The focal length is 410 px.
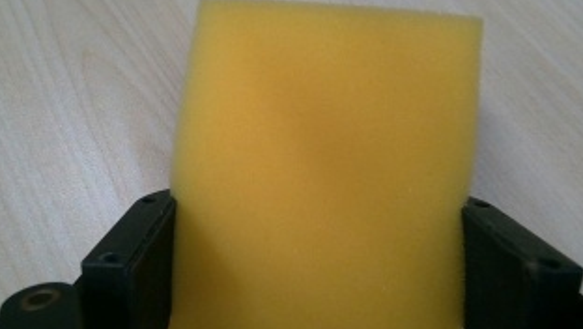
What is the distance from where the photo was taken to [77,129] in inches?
5.55

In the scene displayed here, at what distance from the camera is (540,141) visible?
13.6 cm

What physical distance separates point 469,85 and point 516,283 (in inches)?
1.59

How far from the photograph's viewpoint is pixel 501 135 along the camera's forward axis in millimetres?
137

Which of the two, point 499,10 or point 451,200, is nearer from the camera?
point 451,200

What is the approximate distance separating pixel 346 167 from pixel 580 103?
0.10 m

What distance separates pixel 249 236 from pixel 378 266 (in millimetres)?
26

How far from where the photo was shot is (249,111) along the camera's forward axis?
0.274 feet

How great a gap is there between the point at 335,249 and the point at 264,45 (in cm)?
4.4

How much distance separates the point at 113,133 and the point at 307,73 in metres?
0.09

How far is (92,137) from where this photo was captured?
0.14 meters

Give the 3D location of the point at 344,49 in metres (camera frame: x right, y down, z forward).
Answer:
(0.011, -0.023, 0.084)

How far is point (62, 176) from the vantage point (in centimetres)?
13.7

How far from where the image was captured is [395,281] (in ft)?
0.26

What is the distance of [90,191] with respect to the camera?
0.14 m

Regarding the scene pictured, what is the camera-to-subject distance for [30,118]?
142 mm

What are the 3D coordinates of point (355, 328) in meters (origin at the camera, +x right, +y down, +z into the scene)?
(0.012, 0.032, 0.077)

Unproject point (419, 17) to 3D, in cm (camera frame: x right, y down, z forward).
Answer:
(2.6, -3.0, 8.6)

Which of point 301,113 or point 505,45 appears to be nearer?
point 301,113

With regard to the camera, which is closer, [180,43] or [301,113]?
[301,113]

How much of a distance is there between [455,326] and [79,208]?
0.391ft
